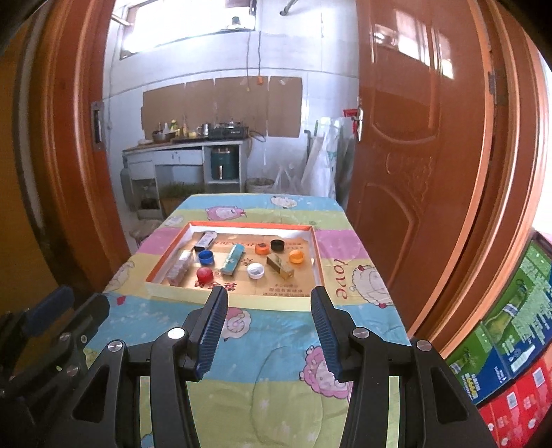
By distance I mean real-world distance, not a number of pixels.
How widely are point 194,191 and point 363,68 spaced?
1767 millimetres

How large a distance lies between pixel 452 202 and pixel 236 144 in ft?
5.641

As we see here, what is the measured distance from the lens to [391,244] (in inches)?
30.25

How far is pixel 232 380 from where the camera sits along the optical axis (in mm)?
209

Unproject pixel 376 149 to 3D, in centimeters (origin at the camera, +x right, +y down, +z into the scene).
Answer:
(45.5, -34.4, 87.4)

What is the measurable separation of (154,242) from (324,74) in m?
2.256

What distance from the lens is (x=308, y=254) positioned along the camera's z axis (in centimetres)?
44.8

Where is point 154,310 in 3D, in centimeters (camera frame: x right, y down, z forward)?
(-19.9, 13.9, 29.4)

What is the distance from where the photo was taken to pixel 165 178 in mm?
1958

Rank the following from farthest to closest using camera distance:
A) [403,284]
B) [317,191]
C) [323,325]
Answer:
1. [317,191]
2. [403,284]
3. [323,325]

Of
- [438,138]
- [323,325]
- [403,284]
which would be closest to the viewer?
[323,325]

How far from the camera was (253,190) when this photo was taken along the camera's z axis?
2011 mm

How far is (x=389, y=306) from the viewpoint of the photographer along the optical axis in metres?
0.322

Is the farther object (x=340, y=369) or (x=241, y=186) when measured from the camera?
(x=241, y=186)

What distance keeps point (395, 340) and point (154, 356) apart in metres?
0.329

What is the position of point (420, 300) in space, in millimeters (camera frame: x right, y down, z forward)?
(464, 235, 548)

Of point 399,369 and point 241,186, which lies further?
point 241,186

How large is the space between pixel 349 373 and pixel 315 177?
1.598m

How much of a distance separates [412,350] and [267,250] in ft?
1.277

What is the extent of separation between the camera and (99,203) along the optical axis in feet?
1.030

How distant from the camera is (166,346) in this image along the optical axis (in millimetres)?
64

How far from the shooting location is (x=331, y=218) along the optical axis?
2.074ft

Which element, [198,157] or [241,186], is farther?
[241,186]
